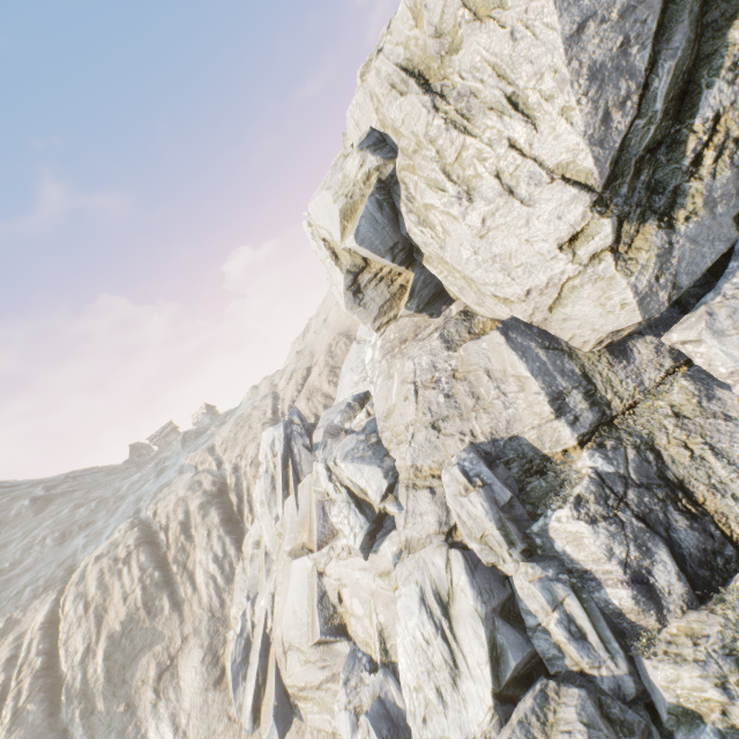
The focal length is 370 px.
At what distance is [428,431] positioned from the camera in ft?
54.8

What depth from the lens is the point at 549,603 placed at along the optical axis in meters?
11.4

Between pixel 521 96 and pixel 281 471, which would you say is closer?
pixel 521 96

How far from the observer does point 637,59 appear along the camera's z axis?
31.9ft

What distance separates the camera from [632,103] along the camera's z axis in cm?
991

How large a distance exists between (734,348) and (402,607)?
46.8 ft

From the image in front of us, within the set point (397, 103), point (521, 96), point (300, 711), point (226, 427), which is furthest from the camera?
point (226, 427)

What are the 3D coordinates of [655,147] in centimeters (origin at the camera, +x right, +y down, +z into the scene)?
(812, -632, 1050)

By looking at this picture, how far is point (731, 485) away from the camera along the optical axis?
10.6 meters

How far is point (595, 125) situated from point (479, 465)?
1106 centimetres

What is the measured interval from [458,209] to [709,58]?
7.34m

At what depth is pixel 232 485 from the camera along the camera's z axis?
36188 mm

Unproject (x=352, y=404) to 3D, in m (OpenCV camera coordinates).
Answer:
(-1.03, 2.16, 22.67)

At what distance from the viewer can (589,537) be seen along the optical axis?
11.5 metres

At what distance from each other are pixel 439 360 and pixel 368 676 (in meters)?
13.8

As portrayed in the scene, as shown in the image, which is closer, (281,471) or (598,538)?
(598,538)

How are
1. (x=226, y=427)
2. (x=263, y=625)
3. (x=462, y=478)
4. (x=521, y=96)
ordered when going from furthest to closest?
(x=226, y=427) → (x=263, y=625) → (x=462, y=478) → (x=521, y=96)

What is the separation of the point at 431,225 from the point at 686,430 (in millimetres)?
11481

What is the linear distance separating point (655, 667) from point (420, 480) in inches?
356

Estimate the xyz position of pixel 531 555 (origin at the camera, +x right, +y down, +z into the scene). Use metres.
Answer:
(5.69, 6.54, 12.96)

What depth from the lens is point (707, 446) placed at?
36.4 feet

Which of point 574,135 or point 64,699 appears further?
point 64,699

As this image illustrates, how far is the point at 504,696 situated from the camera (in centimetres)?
1127
